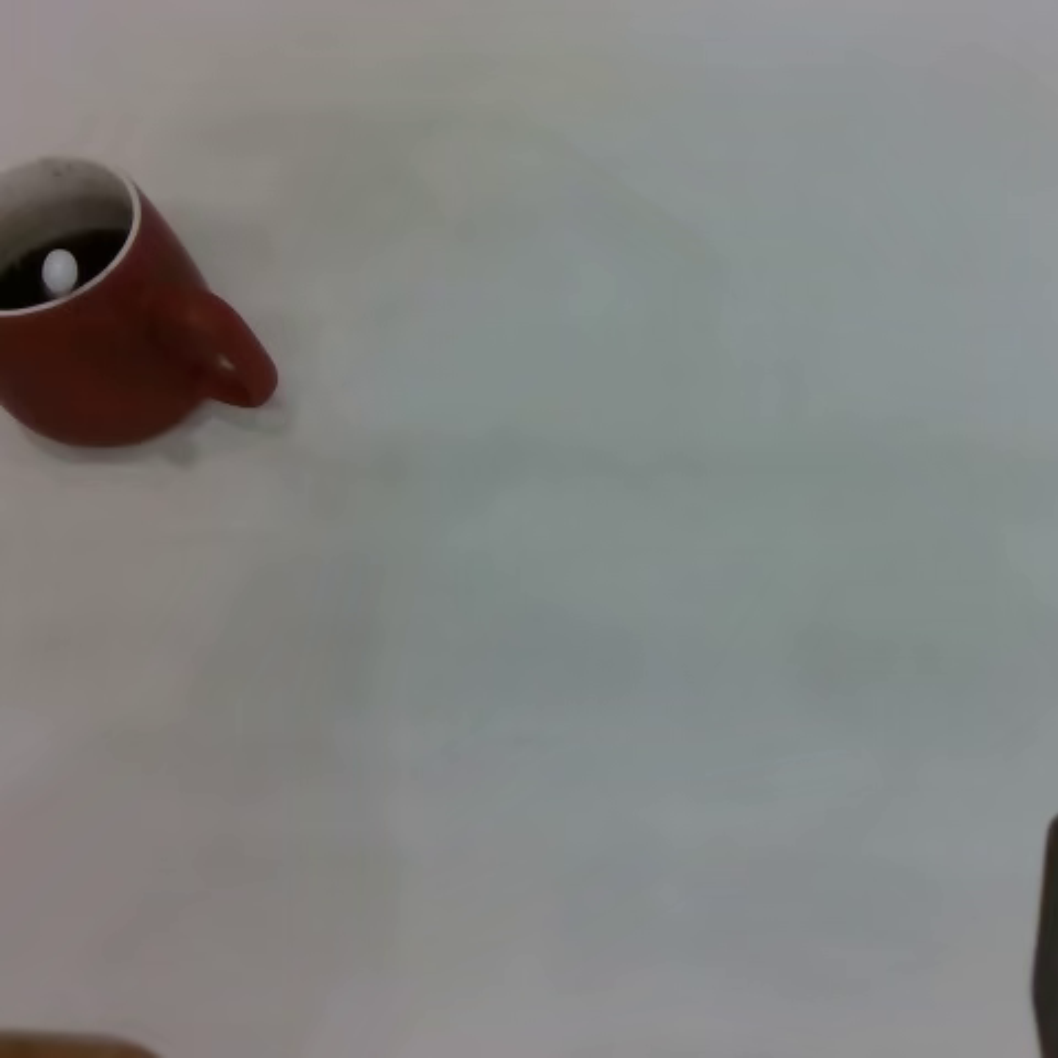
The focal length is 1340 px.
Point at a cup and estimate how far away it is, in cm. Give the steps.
Position in the image: (111, 364)
Endpoints: (138, 188), (138, 441)
Span in pixels = 441 - 188 = 253 px
Real span ≈ 10.6 cm
Distance = focal length × real span / span in pixels = 1340 × 10.6 / 253 = 56.1 cm
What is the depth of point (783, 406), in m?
0.567
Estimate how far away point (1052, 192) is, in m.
0.629
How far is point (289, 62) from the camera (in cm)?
65.9
